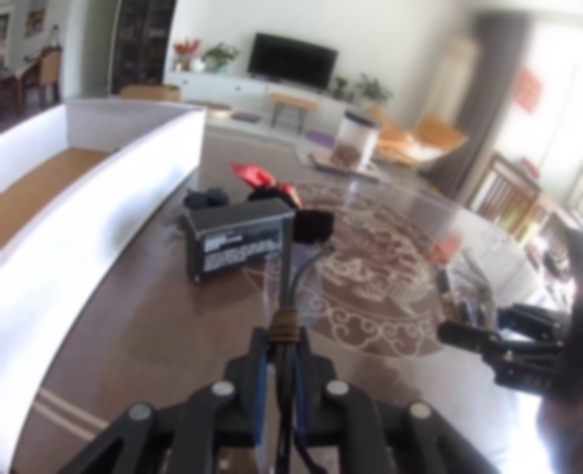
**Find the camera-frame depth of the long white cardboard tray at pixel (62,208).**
About 13.7 centimeters.

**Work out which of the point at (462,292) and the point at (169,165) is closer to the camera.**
The point at (462,292).

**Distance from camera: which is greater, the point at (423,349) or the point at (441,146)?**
The point at (441,146).

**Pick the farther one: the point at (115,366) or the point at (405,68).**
The point at (405,68).

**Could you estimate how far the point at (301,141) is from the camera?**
About 237.9 centimeters.

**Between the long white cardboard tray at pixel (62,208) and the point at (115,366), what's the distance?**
About 12.5 centimeters.

